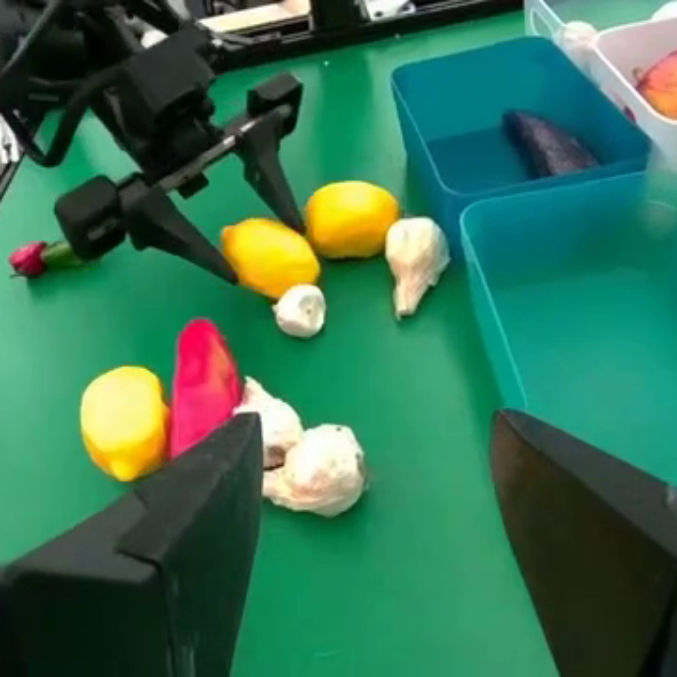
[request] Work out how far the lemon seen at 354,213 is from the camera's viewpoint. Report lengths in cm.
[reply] ~40.6 cm
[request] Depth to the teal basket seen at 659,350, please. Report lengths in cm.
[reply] ~33.4 cm
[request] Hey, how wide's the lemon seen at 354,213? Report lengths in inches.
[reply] ~2.4 in
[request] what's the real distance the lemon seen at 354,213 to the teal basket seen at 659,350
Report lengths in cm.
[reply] ~20.0 cm
